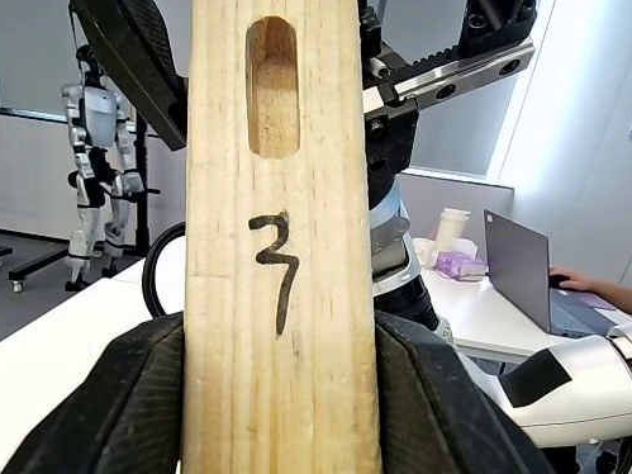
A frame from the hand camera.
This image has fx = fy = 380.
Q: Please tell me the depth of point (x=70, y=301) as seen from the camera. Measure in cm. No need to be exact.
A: 70 centimeters
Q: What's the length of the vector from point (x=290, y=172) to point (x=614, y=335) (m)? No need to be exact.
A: 0.34 meters
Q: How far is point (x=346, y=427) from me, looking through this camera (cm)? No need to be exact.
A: 7 centimeters
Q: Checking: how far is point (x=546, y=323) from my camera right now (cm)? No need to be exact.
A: 90 centimeters
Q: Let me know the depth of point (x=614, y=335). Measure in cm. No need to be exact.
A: 31 centimeters
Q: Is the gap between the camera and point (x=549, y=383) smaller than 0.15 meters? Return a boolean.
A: false
